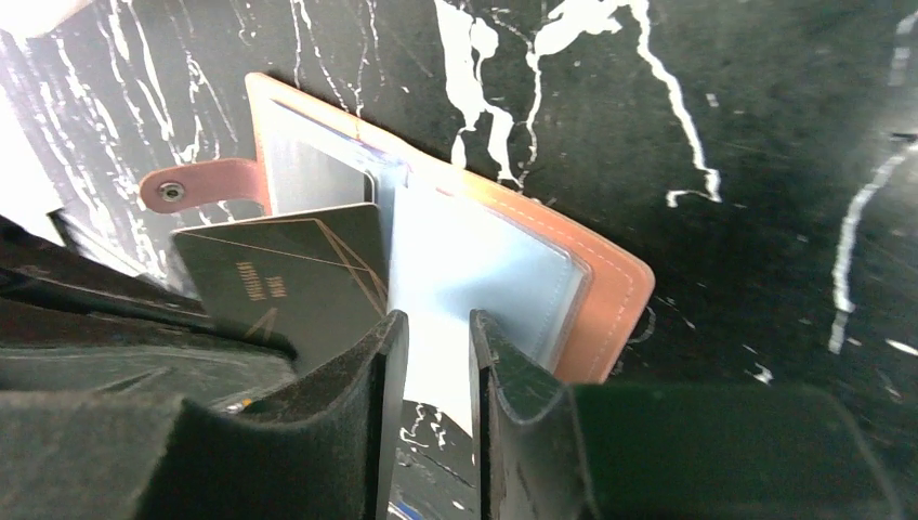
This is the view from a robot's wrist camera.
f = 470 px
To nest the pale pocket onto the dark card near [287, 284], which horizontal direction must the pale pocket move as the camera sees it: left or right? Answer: left
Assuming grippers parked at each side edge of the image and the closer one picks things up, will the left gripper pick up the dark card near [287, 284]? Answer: yes
